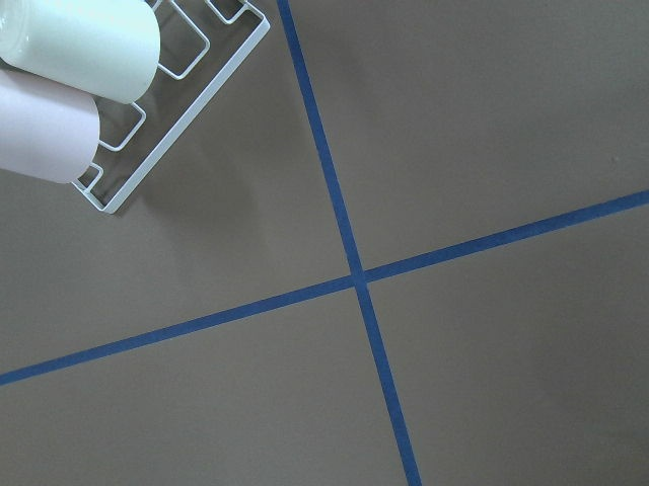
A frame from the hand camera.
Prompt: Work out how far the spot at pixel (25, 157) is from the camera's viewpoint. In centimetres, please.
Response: about 31.7cm

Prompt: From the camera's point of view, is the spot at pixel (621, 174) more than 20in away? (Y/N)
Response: N

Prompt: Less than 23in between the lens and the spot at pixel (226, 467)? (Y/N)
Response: Y

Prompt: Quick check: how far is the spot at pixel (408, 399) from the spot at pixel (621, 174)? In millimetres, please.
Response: about 229mm

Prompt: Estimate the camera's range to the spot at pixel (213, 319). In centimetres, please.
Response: about 40.0cm

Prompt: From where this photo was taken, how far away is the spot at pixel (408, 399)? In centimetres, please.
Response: about 35.8cm

